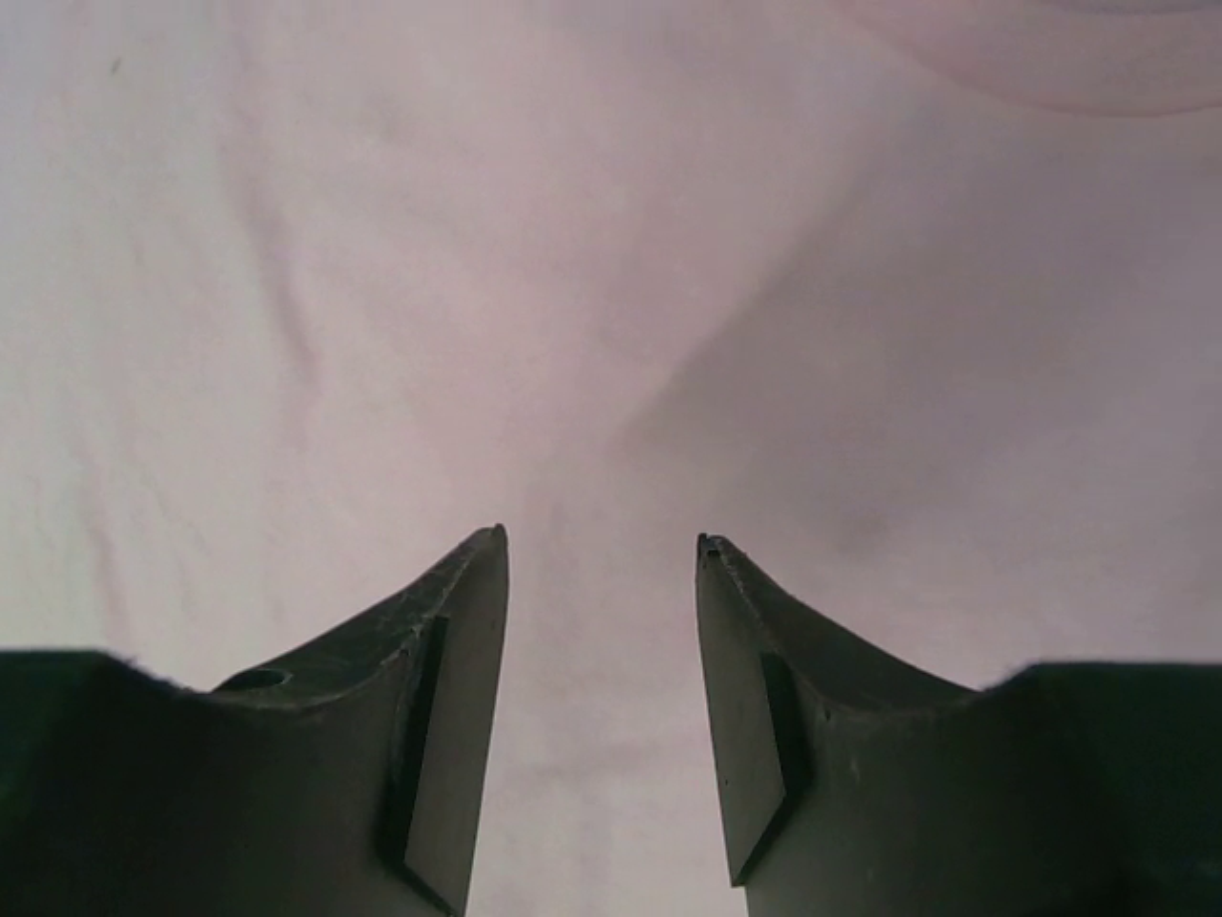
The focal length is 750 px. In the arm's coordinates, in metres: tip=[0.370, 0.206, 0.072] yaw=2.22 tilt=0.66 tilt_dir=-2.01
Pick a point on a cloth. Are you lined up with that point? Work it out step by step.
Cloth: at (575, 287)
Going straight down, the gripper lands at: (672, 469)
Error right in the picture: about -0.027 m
Error up in the picture: about 0.046 m
Picture right, in the arm's axes = (cos(yaw), sin(yaw)) = (cos(2.22), sin(2.22)) = (-0.605, 0.797)
Picture up, in the arm's axes = (-sin(yaw), cos(yaw)) = (-0.797, -0.605)
Move = error right * picture right + error up * picture up = -0.027 * (-0.605, 0.797) + 0.046 * (-0.797, -0.605) = (-0.020, -0.049) m
Goal = tip + move = (0.370, 0.206) + (-0.020, -0.049) = (0.350, 0.157) m
Length of the move = sqrt((-0.020)^2 + (-0.049)^2) = 0.053 m
Lined up (within 0.02 m)? 0.053 >= 0.02, so no
